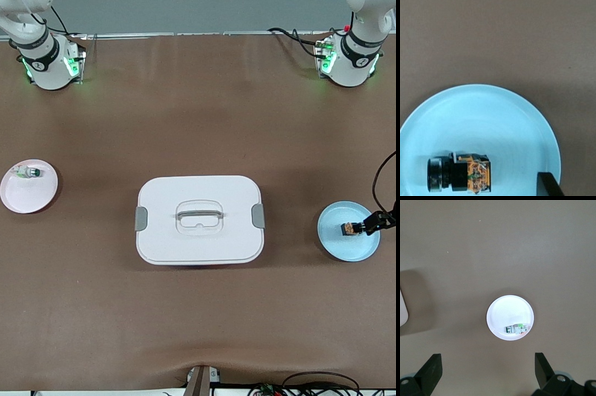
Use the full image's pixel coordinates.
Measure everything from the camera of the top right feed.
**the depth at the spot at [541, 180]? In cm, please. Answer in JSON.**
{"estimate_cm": 14.5}

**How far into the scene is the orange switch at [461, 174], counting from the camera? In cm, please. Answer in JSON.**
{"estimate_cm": 30.3}

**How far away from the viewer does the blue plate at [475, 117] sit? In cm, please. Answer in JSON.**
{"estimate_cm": 32.5}

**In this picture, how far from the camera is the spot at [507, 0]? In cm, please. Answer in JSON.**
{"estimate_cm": 32.3}

